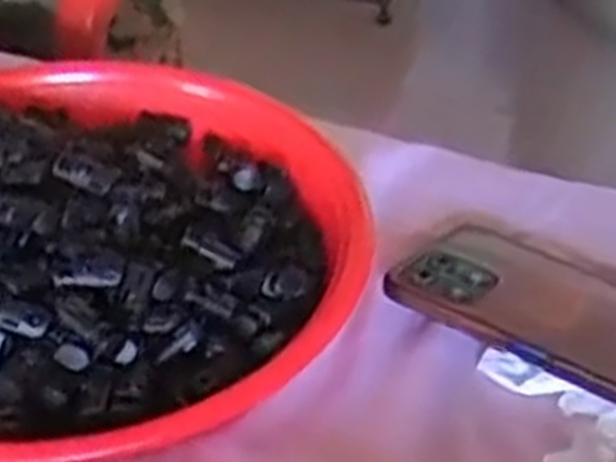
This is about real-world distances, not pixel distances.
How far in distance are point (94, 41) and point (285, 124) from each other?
245mm

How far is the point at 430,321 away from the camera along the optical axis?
47.3cm

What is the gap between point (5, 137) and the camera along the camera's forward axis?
51.7 centimetres

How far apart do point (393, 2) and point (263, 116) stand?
125.6cm

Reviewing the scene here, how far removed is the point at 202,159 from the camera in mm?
567

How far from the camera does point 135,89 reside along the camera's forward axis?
582 mm

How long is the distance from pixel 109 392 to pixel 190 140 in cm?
18.9

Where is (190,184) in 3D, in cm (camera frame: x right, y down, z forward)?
(-5.5, -2.1, 54.3)

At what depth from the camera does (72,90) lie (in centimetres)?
58.2

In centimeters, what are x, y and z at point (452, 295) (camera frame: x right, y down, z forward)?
(6.1, 2.7, 47.6)

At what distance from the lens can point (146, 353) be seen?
1.444ft

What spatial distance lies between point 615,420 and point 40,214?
0.243 meters

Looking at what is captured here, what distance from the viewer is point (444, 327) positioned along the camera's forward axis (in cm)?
46.9

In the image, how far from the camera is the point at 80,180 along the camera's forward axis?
489 millimetres

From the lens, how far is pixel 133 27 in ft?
2.854

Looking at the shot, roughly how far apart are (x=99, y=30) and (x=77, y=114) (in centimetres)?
18.7

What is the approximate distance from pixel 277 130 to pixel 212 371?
0.530 ft

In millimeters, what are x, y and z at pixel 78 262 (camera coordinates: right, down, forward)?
(-90, 13, 454)
